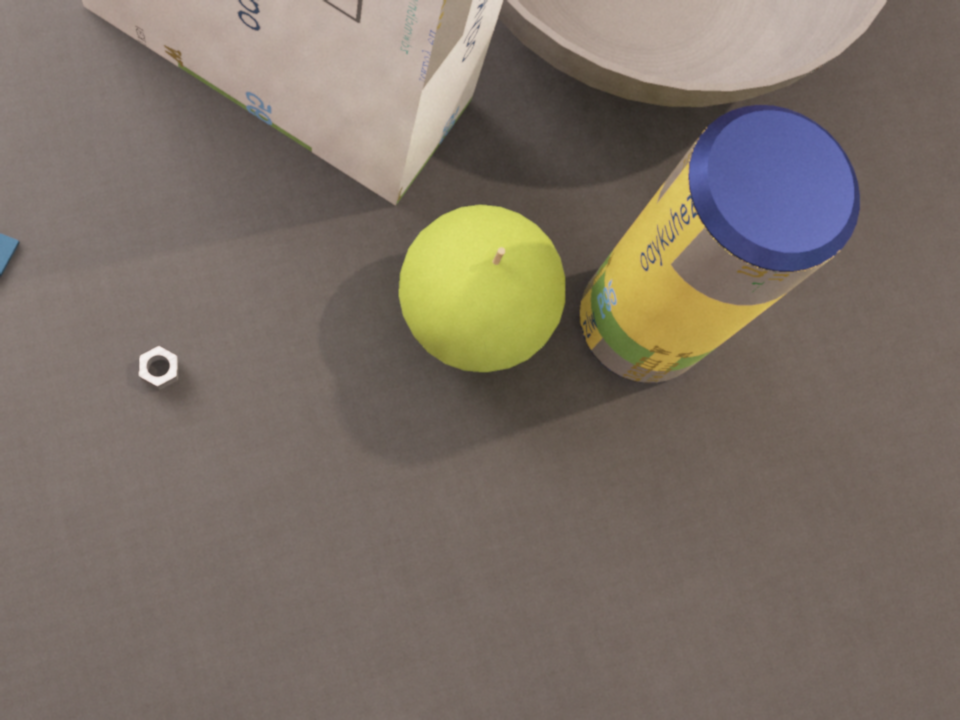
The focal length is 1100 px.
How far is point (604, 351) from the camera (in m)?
0.42
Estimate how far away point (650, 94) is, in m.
0.41
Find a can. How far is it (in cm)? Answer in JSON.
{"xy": [720, 242], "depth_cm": 31.5}
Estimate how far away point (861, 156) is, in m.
0.49
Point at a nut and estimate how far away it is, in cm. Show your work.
Location: (153, 357)
Opposite edges: (159, 347), (159, 389)
Span in pixels = 389 - 347 = 42 px
Real span ≈ 1.6 cm
Distance = focal length * real span / span in pixels = 1100 * 1.6 / 42 = 41.9 cm
